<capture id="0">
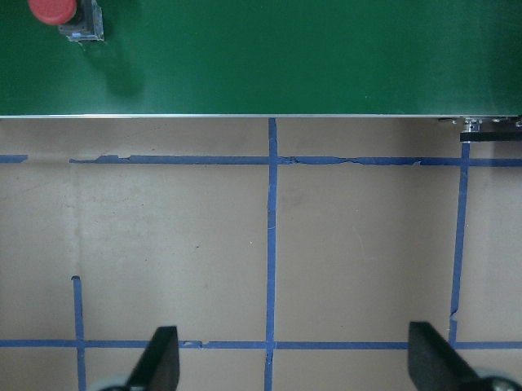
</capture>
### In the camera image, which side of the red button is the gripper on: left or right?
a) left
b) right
b) right

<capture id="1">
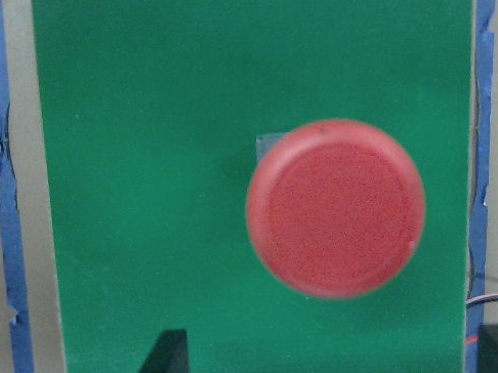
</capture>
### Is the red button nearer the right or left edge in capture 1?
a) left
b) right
b) right

